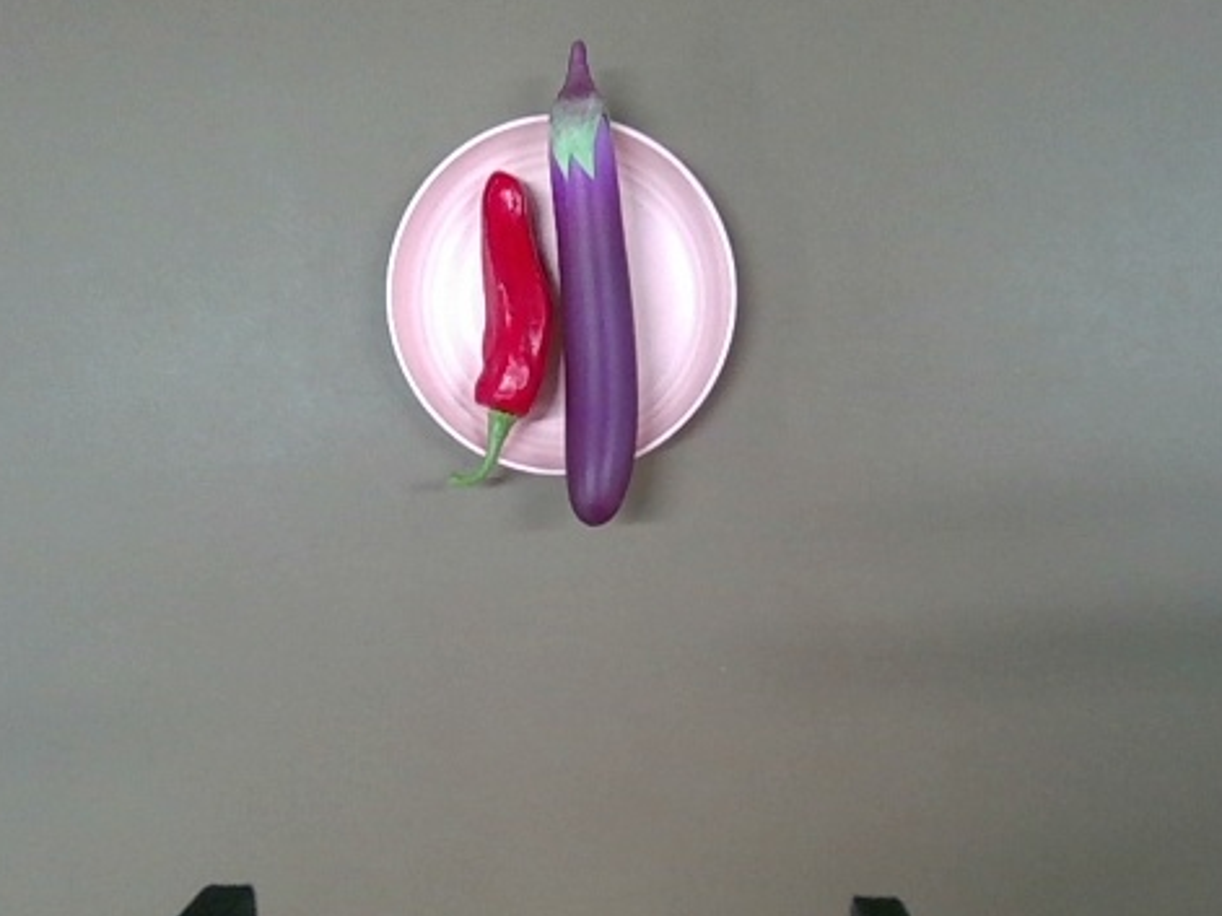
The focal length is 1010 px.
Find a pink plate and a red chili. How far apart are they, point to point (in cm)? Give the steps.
Pink plate: at (681, 263), depth ≈ 57.4 cm
Red chili: at (515, 276), depth ≈ 54.3 cm
Offset across the image ≈ 9.3 cm
Depth offset = 57.4 - 54.3 = 3.1 cm
Straight-line distance = √(offset across the image² + depth offset²) = √(9.3² + 3.1²) = 9.8 cm
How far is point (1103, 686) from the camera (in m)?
0.609
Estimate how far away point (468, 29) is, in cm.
56.9
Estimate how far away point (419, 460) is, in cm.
60.7
